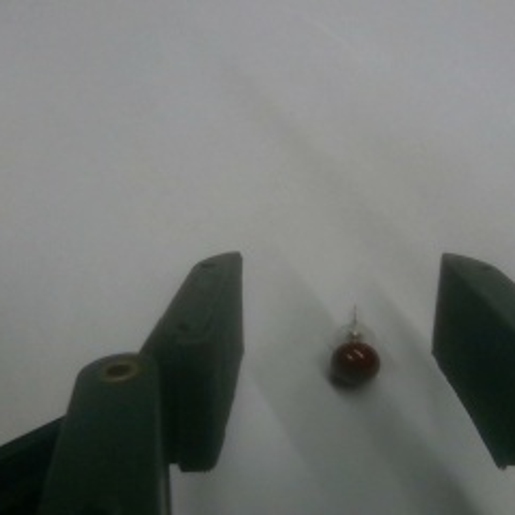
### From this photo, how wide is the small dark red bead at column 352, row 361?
11 mm

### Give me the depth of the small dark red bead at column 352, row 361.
111 mm

